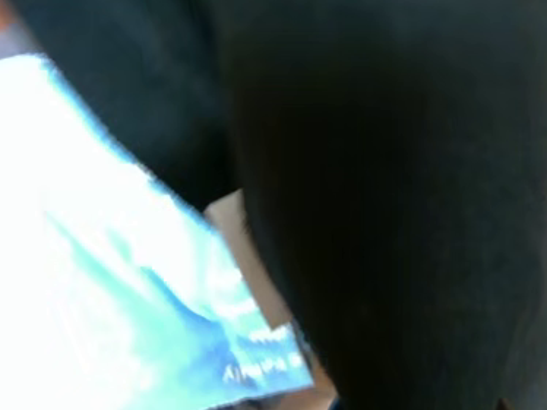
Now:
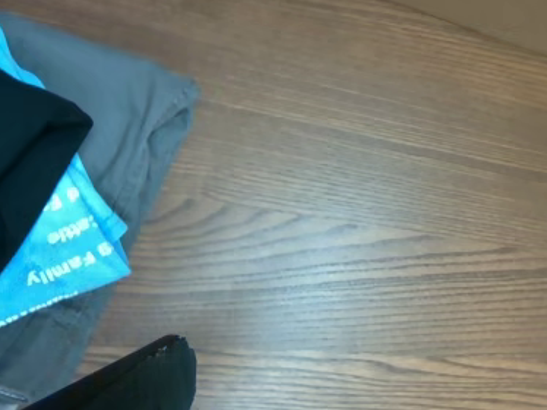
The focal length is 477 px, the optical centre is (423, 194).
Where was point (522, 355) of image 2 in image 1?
out of view
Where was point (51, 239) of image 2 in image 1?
[252, 333]
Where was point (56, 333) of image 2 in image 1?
out of view
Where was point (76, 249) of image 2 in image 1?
[271, 348]
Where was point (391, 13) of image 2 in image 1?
out of view
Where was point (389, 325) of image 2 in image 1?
out of view
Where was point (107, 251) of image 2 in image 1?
[297, 355]
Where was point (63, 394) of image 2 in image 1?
on the gripper
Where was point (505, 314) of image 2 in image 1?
out of view
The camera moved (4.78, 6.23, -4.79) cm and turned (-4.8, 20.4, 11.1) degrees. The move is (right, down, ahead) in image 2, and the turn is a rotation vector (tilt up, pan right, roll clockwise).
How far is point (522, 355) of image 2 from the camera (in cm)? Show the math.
Match in image 1: out of view, so can't triangulate
Depth by eye ≈ 51.1 cm
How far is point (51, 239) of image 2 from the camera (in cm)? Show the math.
Match in image 1: (252, 333)
Lens distortion: small
Without the rotation = (252, 333) rotated by (4.8, -20.4, -11.1) degrees = (66, 369)
Disparity in y = 369 - 239 = 130 px
Pixels from centre = 369 - 194 = 175 px
Depth = (focal length · move down - pixels from centre · move ahead) / disparity = (477 · 6.23 - 175 · (-4.79)) / 130 = (2971.71 - (-838.25)) / 130 = 3809.96 / 130 = 29.3 cm
